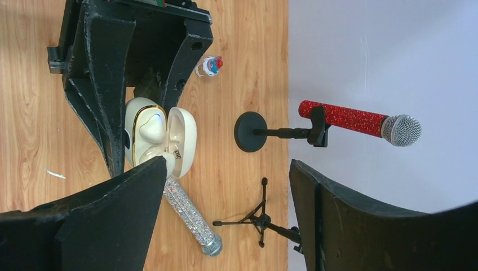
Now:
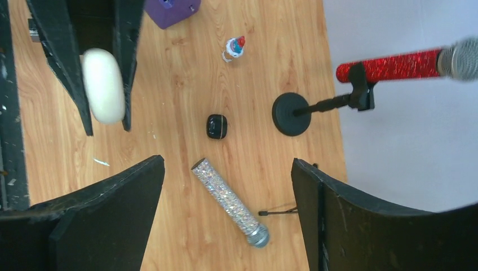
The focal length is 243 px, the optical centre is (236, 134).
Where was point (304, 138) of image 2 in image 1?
[259, 154]
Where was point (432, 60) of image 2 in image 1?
[378, 124]
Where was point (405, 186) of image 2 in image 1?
hidden
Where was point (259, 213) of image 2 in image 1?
[213, 223]
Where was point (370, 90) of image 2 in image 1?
[326, 131]
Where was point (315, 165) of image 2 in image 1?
[264, 179]
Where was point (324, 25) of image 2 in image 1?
[286, 52]
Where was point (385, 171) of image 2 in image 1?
hidden
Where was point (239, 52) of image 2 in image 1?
[215, 72]
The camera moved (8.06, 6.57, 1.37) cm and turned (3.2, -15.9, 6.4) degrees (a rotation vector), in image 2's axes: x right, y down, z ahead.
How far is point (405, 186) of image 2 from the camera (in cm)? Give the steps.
In image 1: hidden, so can't triangulate
Depth ≈ 52.7 cm
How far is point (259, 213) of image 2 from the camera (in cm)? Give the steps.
In image 1: (213, 223)
Lens distortion: small
With the camera's turn undone = (213, 223) rotated by (-3.2, 15.9, -6.4) degrees = (293, 239)
Parallax in x = 293 - 259 = 34 px
Pixels from centre = 293 - 236 = 57 px
Depth = (focal length × move right - pixels from centre × move ahead) / parallax = (243 × 8.06 - 57 × 1.37) / 34 = (1958.58 - 78.09) / 34 = 1880.49 / 34 = 55.3 cm
